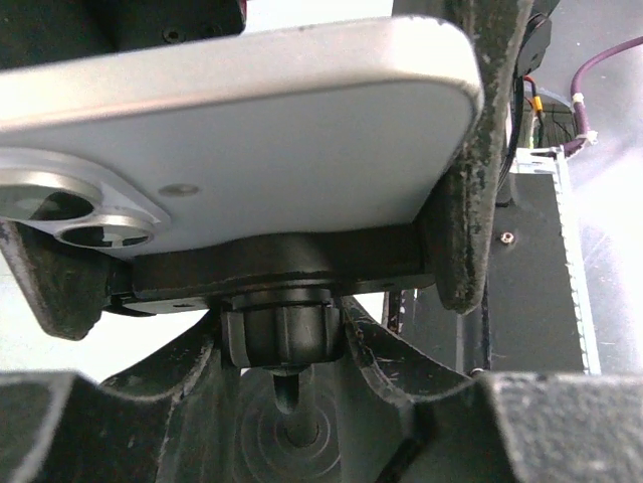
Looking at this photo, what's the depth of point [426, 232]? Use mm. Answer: 88 mm
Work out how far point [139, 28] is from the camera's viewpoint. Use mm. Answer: 111 mm
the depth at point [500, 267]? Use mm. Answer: 328 mm
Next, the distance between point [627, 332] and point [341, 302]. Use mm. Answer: 280 mm
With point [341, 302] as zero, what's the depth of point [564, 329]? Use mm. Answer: 192 mm
